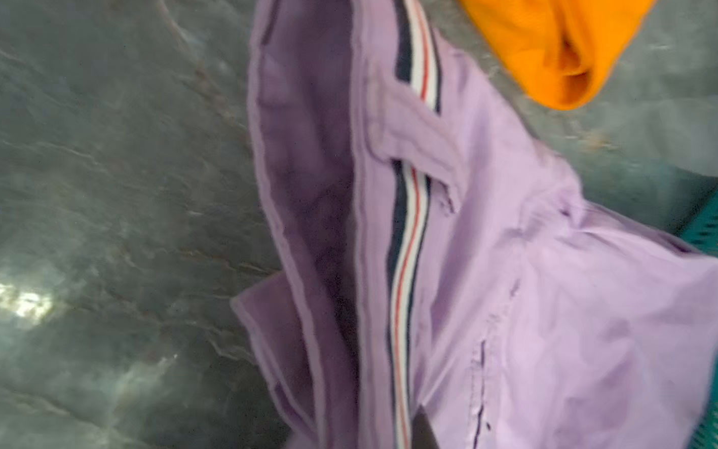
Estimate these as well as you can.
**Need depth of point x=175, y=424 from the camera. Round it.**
About 12 centimetres

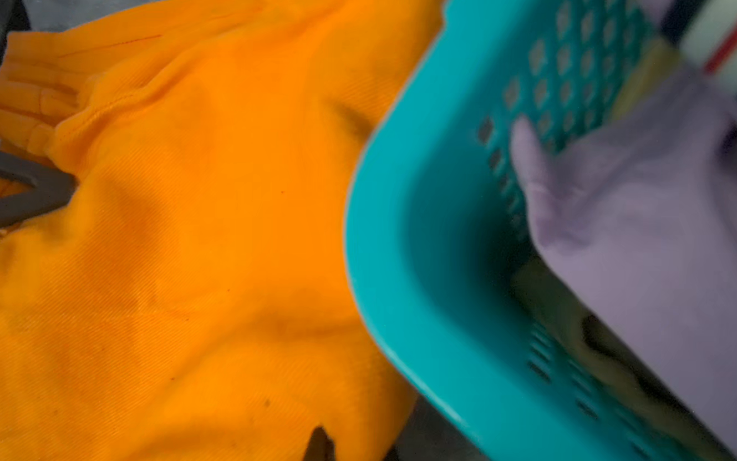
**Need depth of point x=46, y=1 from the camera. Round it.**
About 33 centimetres

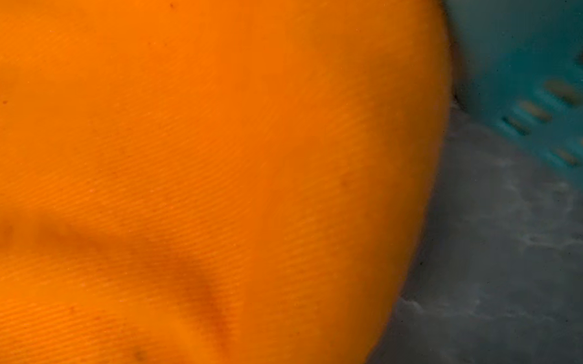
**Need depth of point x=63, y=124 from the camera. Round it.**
About 11 centimetres

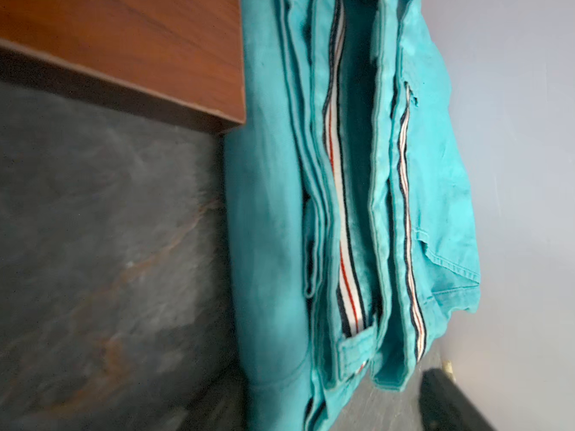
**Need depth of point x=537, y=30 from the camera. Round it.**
About 24 centimetres

